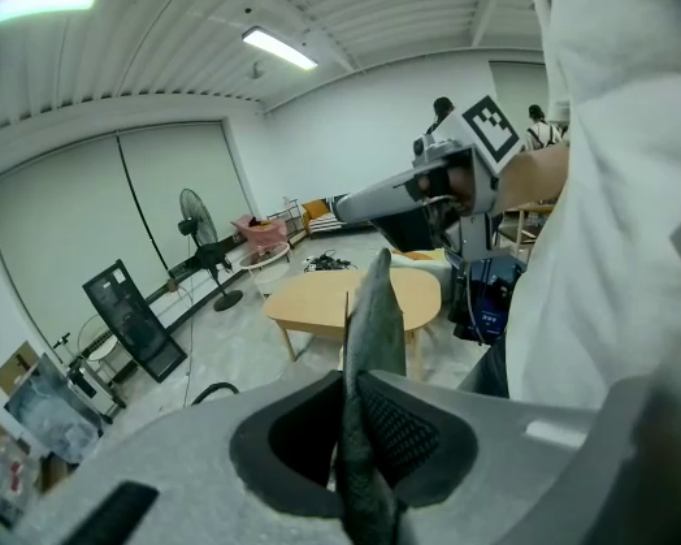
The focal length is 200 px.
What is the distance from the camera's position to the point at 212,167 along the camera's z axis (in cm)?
265.0

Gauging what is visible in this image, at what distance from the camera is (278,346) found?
1.46 m

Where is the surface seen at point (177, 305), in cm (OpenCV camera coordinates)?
(-207.5, 41.2, 206.6)

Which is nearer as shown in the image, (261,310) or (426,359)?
(426,359)

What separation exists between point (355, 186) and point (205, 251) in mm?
2708

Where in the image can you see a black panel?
(133,318)

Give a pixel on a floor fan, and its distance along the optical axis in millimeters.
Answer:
(199, 238), 2028 millimeters

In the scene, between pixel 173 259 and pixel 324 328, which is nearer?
pixel 324 328

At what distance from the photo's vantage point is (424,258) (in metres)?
1.44

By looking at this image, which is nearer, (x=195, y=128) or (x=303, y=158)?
(x=195, y=128)

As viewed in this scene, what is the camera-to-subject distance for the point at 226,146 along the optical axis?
2.83 metres

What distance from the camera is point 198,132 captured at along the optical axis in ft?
7.55

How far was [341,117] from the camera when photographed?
2878 mm

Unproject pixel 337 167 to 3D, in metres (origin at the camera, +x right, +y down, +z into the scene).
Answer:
(-0.064, -1.946, 3.362)

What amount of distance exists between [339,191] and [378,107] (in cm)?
164.6

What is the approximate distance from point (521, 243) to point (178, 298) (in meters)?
3.59

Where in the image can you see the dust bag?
(373,318)

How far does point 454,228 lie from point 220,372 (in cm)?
176.2

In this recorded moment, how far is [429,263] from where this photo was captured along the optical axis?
1.25m

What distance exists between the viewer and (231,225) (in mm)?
3079
